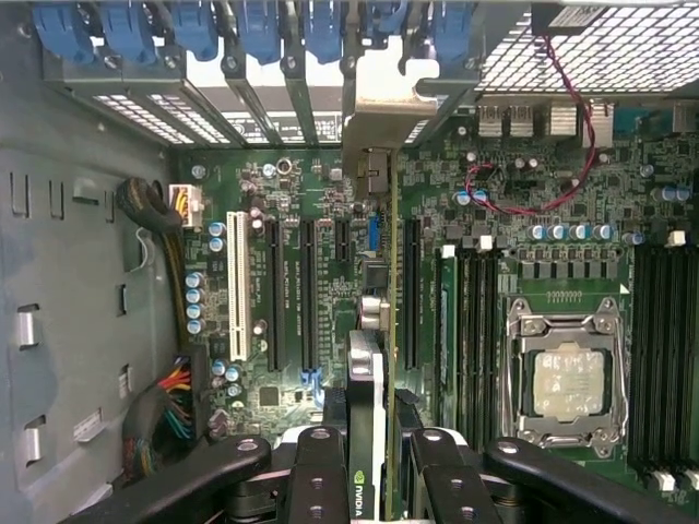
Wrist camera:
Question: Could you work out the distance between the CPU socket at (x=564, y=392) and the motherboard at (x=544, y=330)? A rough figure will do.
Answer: 40mm.

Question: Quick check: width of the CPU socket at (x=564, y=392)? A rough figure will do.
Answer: 76mm.

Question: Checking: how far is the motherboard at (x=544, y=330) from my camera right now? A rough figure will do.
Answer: 260mm.

